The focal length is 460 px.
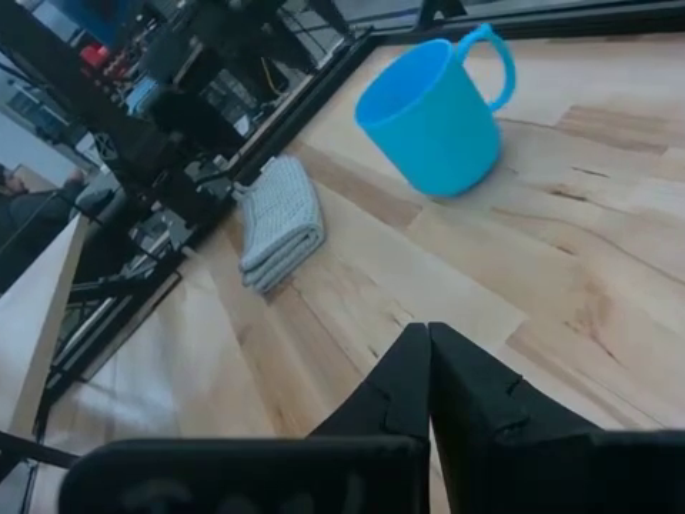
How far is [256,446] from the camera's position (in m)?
0.036

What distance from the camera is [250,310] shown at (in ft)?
1.583

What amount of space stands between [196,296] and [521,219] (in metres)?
0.430

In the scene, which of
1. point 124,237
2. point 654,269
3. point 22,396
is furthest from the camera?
point 124,237

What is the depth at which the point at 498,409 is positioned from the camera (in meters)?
0.064

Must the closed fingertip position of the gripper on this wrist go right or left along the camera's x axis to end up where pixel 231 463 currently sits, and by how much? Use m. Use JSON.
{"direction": "left", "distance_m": 0.028}

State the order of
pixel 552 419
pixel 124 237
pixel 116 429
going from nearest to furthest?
1. pixel 552 419
2. pixel 116 429
3. pixel 124 237

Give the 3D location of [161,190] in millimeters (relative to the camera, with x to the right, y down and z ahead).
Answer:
(-249, -92, 666)

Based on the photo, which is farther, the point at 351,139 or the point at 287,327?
the point at 351,139

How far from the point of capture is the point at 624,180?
0.267m

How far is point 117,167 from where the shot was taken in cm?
62.7

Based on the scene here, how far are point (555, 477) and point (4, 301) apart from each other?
0.650m

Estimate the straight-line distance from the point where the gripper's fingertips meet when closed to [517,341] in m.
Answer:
0.169

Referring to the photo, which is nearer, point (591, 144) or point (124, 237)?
point (591, 144)

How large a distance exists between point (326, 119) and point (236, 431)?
1.469ft

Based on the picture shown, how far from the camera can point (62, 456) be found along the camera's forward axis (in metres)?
0.259

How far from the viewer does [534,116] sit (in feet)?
1.178

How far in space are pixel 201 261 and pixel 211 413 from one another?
279 millimetres

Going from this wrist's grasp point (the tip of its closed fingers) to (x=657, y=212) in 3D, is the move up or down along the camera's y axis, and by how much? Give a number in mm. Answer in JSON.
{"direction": "up", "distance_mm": 44}

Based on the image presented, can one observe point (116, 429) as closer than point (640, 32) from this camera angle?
No

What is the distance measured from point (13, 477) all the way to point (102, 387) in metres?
0.153

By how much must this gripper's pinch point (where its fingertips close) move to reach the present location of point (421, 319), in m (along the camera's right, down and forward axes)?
(0.035, 0.023, 0.206)

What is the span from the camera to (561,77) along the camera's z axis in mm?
365

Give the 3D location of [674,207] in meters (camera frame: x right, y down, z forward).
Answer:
(0.179, -0.027, 0.235)

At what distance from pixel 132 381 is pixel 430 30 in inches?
22.19

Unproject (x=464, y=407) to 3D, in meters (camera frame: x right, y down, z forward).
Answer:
(0.019, 0.024, 0.071)

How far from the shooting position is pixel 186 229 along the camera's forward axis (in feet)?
2.311
